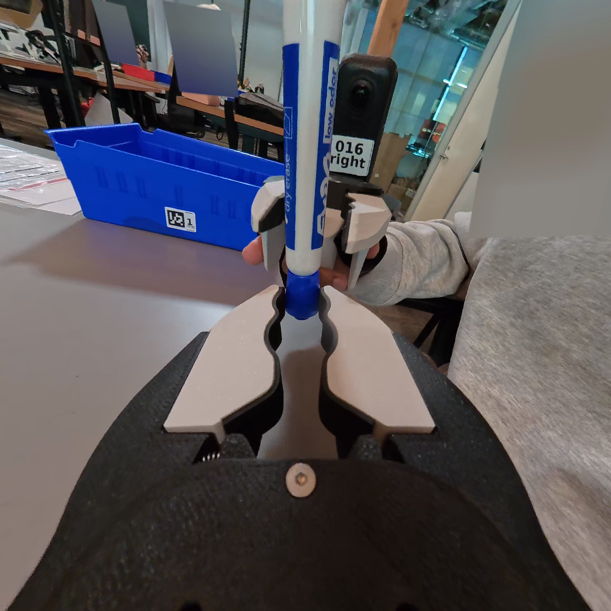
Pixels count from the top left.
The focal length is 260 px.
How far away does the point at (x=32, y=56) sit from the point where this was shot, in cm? 174.4 centimeters.
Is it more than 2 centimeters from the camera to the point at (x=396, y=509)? yes
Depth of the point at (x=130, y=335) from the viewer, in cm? Close to 22.9 centimeters.
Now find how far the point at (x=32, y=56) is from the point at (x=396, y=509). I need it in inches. Straight line: 120.6 inches.
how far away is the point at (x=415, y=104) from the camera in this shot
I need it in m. The depth is 4.574 meters.
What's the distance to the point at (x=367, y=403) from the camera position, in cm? 6.9 centimeters from the camera.
